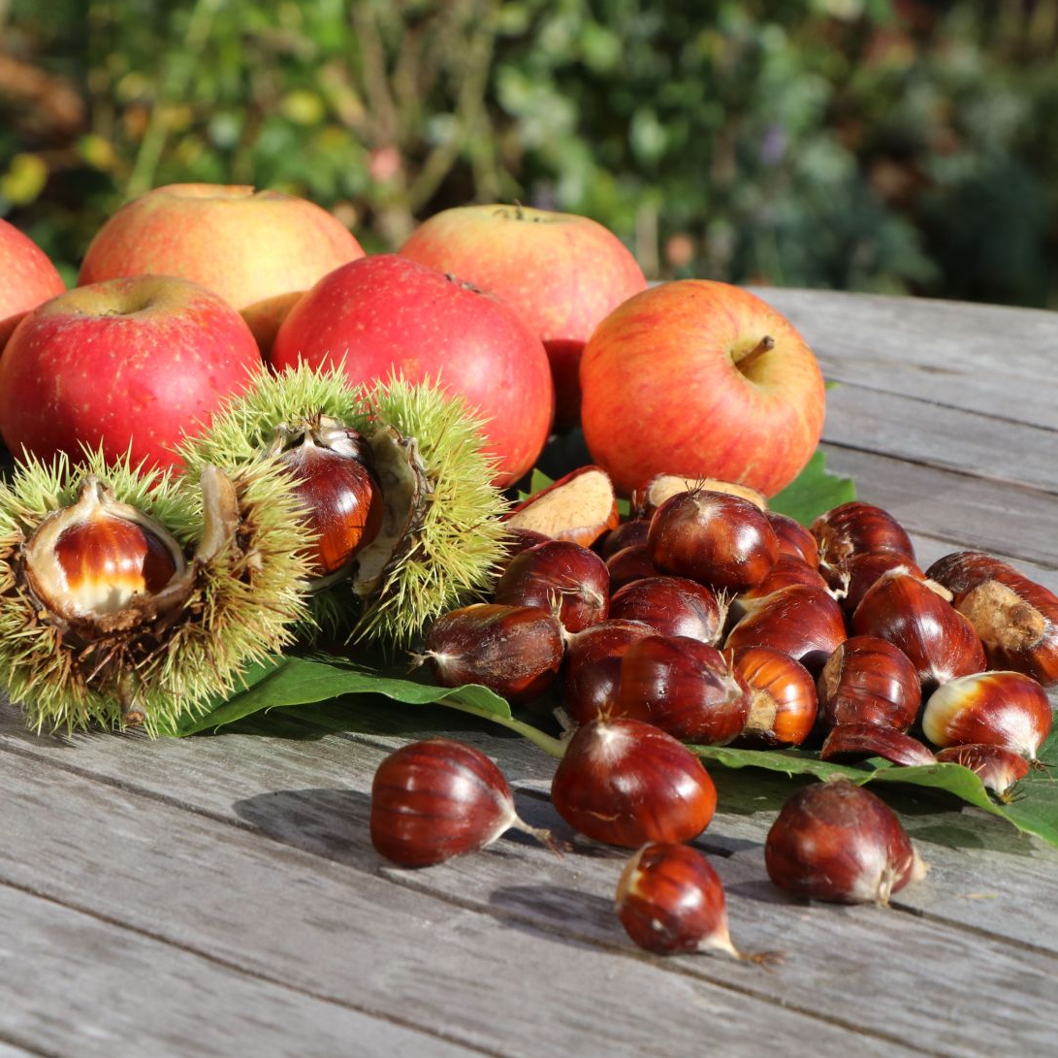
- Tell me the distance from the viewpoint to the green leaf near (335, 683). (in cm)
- Looks like 44.4 centimetres.
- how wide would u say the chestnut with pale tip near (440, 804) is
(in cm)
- About 2.2 centimetres, judging by the image.
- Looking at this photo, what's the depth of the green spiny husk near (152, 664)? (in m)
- About 0.428 metres.
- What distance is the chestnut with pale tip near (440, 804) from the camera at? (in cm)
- It's 40.6 centimetres away.
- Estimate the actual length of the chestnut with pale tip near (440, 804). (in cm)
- That's around 3.2 centimetres.
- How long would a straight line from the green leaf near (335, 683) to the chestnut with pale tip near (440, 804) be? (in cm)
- I'd say 4.7 centimetres.
